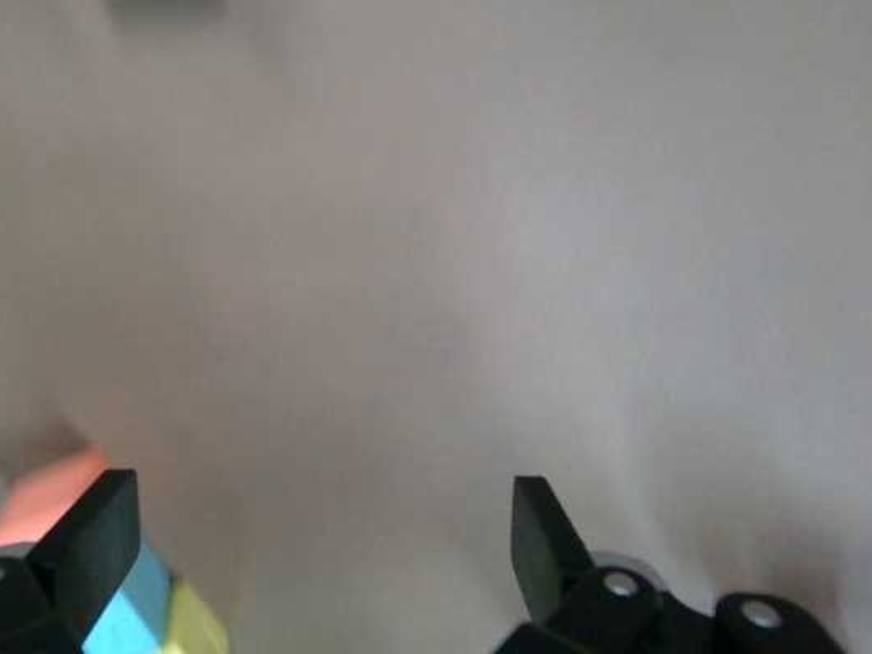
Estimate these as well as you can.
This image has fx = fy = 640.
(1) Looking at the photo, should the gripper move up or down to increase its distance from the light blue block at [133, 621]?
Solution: Up.
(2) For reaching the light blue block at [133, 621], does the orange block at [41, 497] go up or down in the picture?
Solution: Down.
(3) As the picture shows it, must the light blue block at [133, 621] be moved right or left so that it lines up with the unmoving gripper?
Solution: Right.
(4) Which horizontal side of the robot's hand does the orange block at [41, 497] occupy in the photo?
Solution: Left.
